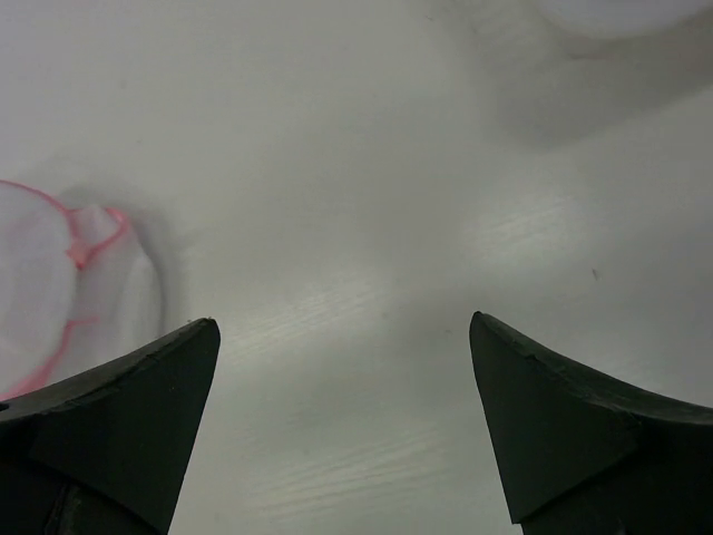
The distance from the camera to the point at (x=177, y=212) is 32.0 centimeters.
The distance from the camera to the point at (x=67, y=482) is 7.4 centimeters.
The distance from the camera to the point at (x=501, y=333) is 12.5 centimeters.
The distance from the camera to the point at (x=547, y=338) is 25.5 centimeters.
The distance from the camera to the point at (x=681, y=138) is 24.1 centimeters.
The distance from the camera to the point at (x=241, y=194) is 30.8 centimeters.
